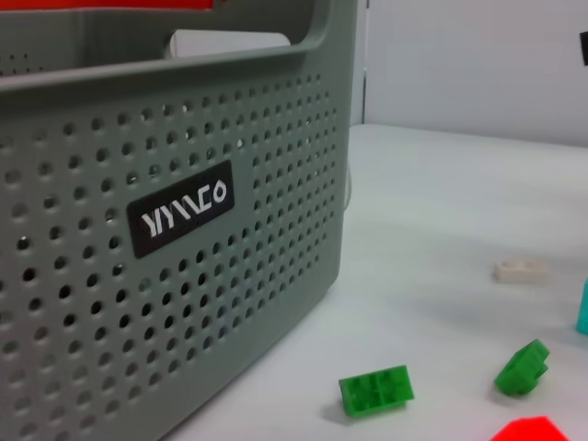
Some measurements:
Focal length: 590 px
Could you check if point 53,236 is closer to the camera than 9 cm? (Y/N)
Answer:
N
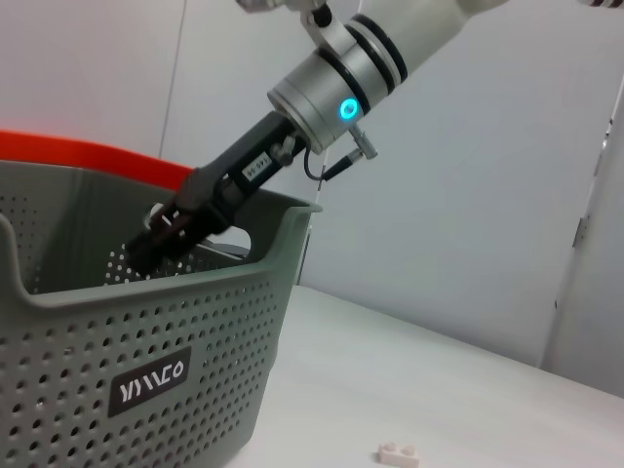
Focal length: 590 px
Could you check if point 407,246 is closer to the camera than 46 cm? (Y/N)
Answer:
N
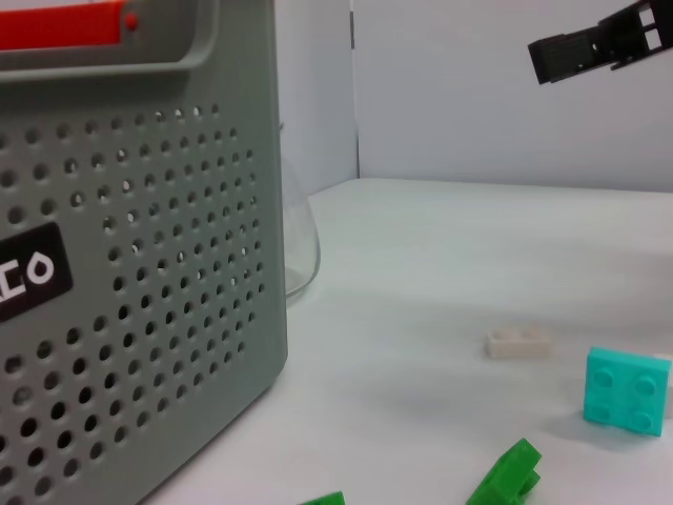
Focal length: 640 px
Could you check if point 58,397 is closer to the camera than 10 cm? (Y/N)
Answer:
N
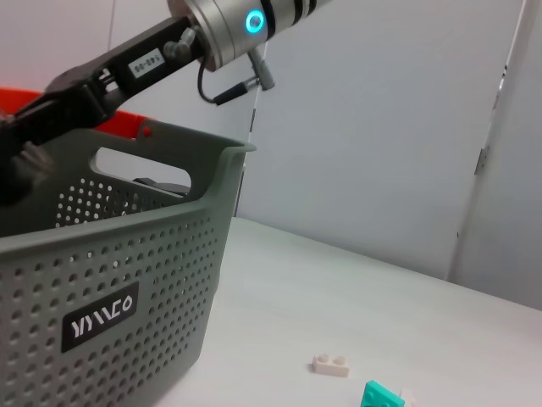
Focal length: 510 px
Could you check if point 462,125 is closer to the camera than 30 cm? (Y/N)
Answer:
N
